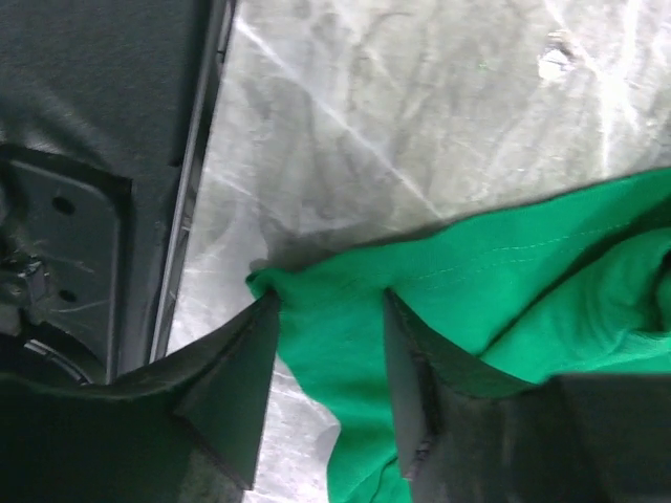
For the spot at x=161, y=261 and the spot at x=206, y=133, which is farther from the camera?
(A) the spot at x=161, y=261 (B) the spot at x=206, y=133

(A)

Give me the range from the camera to the spot at x=602, y=323.
(A) 0.064 m (B) 0.123 m

(B)

What's the range from the camera to the spot at x=41, y=257?
(A) 0.067 m (B) 0.133 m (C) 0.264 m

(B)

At what distance from the camera does the spot at x=50, y=364 appear?
(A) 0.286 m (B) 0.147 m

(B)

Which has the lower depth value, the spot at x=203, y=124 or the spot at x=122, y=260?
(A) the spot at x=122, y=260 (B) the spot at x=203, y=124

(B)

